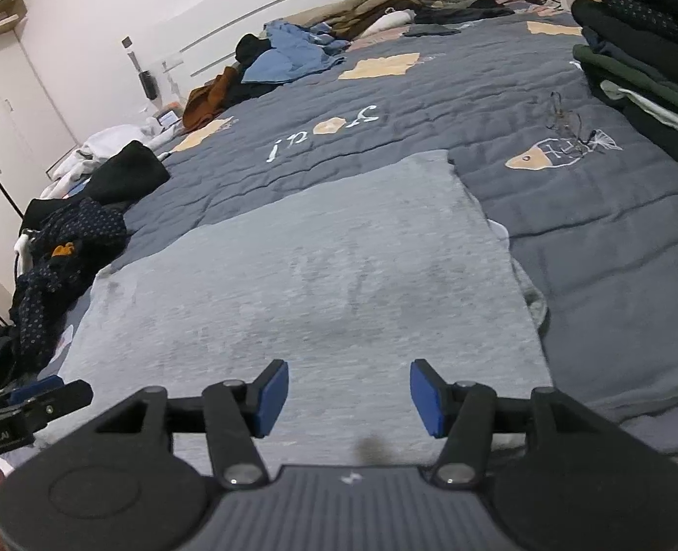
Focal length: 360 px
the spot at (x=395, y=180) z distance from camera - 34.1 centimetres
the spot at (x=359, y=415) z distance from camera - 21.0 centimetres
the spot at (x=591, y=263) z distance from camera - 21.6 centimetres
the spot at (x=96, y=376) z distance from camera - 29.8 centimetres
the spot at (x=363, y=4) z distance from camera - 122.6 centimetres
